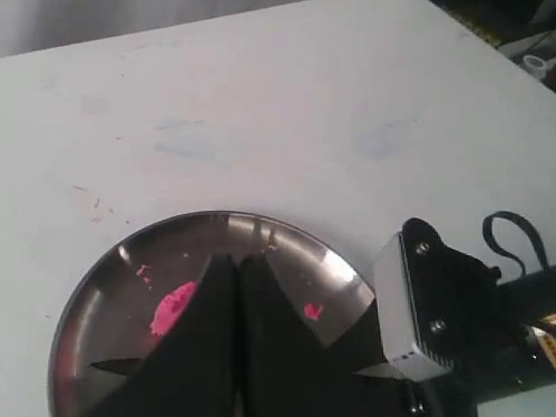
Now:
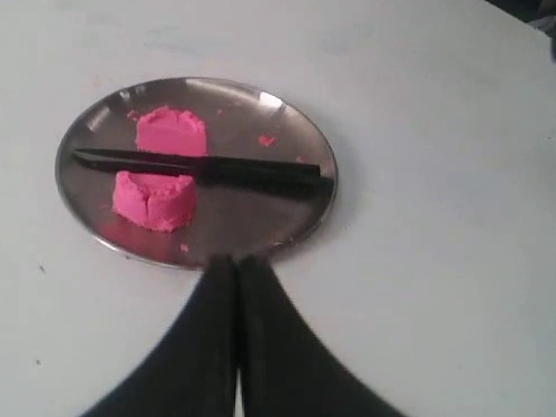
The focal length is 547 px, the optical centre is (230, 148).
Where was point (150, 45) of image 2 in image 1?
[156, 146]
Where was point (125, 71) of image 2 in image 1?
[126, 192]
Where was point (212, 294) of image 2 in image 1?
on the gripper
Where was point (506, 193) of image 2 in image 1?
out of view
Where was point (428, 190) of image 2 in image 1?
hidden
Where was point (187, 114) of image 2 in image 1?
hidden
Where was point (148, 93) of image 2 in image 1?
[158, 234]
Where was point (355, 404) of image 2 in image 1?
on the gripper
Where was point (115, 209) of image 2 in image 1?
out of view
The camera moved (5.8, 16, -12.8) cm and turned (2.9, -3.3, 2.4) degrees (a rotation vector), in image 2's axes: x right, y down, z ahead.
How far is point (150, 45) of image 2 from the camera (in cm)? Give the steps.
Same point in image 1: (156, 146)
Lens distortion: small
Without the rotation = (156, 146) rotated by (-2.9, 3.3, -2.4) degrees = (188, 176)
Parallax in y = 176 − 45 = 131 px
Pixels from centre = 176 − 148 = 28 px
Depth = (focal length × move down − pixels from centre × move ahead) / parallax = (547 × 16 − 28 × (-12.8)) / 131 = (8752 − (-358.4)) / 131 = 9110.4 / 131 = 69.5 cm
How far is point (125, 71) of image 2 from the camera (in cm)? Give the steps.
Same point in image 1: (126, 192)
Lens distortion: small
Without the rotation = (126, 192) rotated by (-2.9, 3.3, -2.4) degrees = (160, 223)
Parallax in y = 223 − 71 = 152 px
Pixels from centre = 223 − 148 = 75 px
Depth = (focal length × move down − pixels from centre × move ahead) / parallax = (547 × 16 − 75 × (-12.8)) / 152 = (8752 − (-960)) / 152 = 9712 / 152 = 63.9 cm
